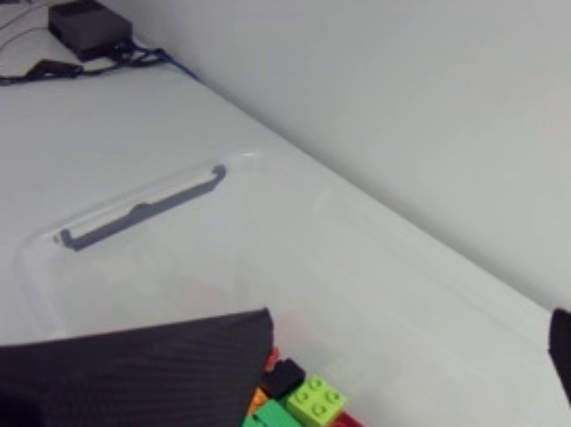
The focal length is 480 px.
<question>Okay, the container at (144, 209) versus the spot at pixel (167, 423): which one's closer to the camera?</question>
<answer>The spot at pixel (167, 423).</answer>
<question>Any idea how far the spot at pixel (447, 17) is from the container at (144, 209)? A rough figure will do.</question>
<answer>358 mm.</answer>
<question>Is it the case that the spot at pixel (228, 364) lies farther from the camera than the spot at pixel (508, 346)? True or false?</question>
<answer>False.</answer>
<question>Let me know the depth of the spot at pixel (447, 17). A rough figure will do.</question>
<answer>448 mm.</answer>
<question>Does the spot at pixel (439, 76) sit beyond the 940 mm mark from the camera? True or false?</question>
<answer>False.</answer>
